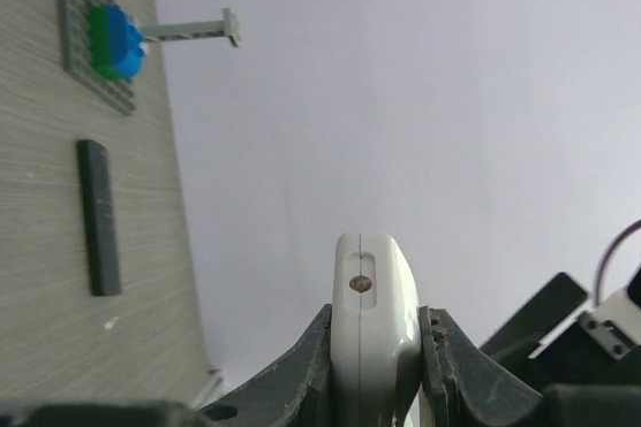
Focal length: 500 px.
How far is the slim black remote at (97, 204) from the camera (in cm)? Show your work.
Actual size ≈ 14.7 cm
Edges: (90, 141), (107, 294)
Apparent size = √((107 - 90)² + (294 - 141)²) = 154 px
Distance from the camera = focal length × actual size / apparent size = 500 × 14.7 / 154 = 47.7 cm
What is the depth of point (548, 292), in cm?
29.2
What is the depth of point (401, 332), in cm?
10.7
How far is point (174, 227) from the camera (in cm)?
71.0
